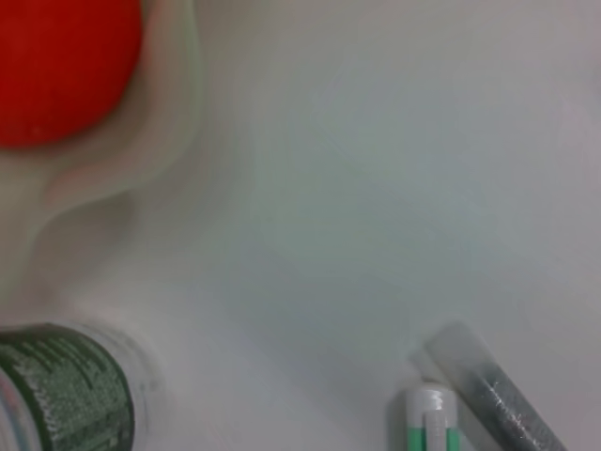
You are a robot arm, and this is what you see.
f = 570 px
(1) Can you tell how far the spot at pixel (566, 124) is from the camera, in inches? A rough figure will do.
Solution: Approx. 8 in
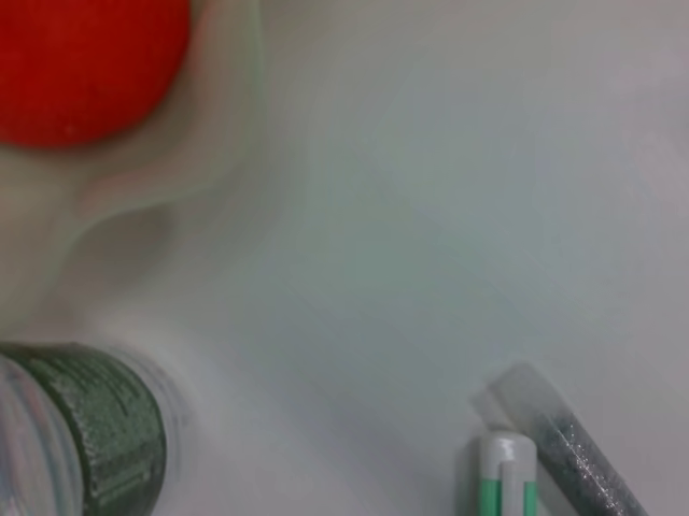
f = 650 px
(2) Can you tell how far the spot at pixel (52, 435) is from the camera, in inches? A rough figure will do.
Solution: Approx. 5 in
